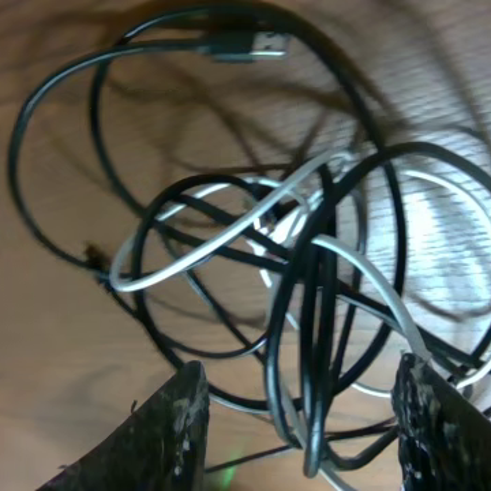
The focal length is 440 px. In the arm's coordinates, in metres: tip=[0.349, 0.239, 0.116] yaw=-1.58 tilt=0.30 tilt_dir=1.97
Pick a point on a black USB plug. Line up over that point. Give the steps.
Black USB plug: at (248, 44)
Going straight down, the gripper lands at: (335, 282)
Gap right in the picture ≈ -0.055 m
Gap up in the picture ≈ 0.056 m
Picture right, in the arm's axes = (cos(yaw), sin(yaw)) = (cos(-1.58), sin(-1.58)) = (-0.009, -1.000)
Picture up, in the arm's axes = (-sin(yaw), cos(yaw)) = (1.000, -0.009)
Move = gap right × picture right + gap up × picture up = -0.055 × (-0.009, -1.000) + 0.056 × (1.000, -0.009) = (0.056, 0.054) m
Goal = tip + move = (0.349, 0.239) + (0.056, 0.054) = (0.405, 0.293) m
Distance to move = √(0.056² + 0.054²) = 0.078 m
Lined up before moving (within 0.02 m)? 0.078 ≥ 0.02, so no
